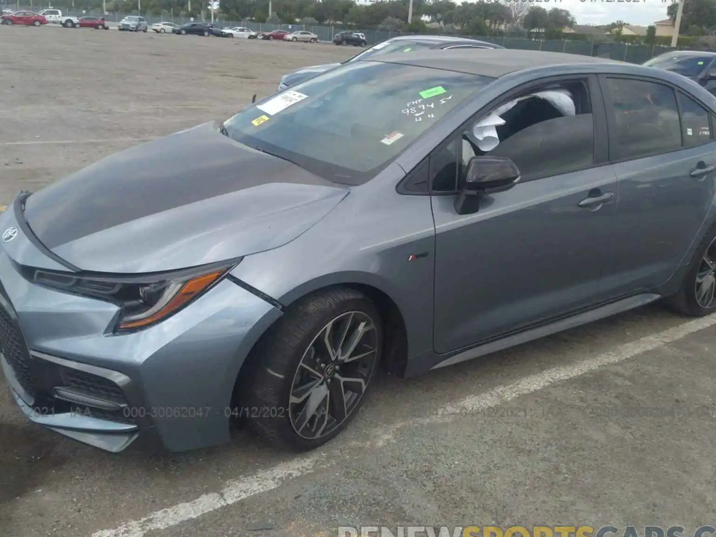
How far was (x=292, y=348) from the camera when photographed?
2.85 meters

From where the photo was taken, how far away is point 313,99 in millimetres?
4043

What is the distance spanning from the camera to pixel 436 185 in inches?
131

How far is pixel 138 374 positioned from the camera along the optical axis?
2.59 m

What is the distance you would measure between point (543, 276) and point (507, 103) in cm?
91

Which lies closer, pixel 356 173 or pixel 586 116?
pixel 356 173

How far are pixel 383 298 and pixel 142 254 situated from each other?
106 cm

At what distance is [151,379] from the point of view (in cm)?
261

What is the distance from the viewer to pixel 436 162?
3322 mm

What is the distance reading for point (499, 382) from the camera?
3895 millimetres

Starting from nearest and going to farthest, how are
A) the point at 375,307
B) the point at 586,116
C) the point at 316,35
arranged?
the point at 375,307 < the point at 586,116 < the point at 316,35

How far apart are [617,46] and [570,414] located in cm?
4207

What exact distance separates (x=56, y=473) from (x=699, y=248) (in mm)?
3902

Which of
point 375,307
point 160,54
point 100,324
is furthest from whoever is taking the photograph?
point 160,54

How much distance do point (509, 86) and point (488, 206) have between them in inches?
25.9

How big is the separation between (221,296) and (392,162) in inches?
42.2

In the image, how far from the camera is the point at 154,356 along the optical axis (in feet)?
8.53

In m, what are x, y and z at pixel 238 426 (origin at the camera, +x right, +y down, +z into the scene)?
(-0.50, 0.66, 3.03)

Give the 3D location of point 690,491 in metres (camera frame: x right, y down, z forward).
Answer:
(1.41, 0.94, 3.12)

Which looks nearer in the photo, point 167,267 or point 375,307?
point 167,267

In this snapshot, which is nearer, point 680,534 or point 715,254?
point 680,534

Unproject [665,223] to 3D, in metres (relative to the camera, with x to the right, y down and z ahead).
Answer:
(1.82, -0.26, 4.28)

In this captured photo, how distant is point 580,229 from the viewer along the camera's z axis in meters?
3.82
